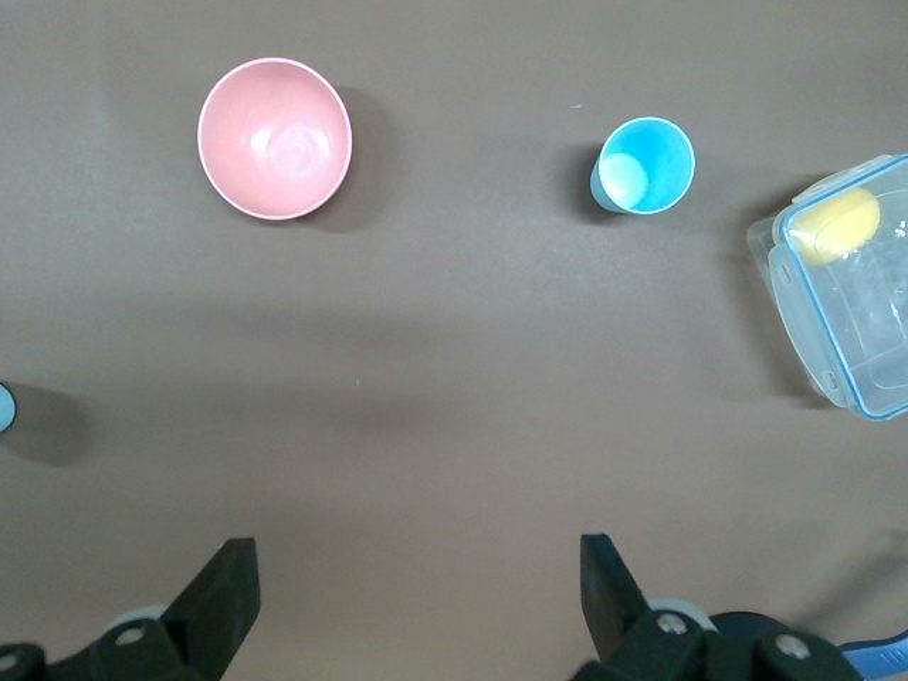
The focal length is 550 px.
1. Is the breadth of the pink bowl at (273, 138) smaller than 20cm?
yes
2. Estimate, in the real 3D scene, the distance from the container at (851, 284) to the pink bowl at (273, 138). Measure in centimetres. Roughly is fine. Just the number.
53
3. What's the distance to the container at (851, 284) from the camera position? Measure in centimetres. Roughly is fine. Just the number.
47
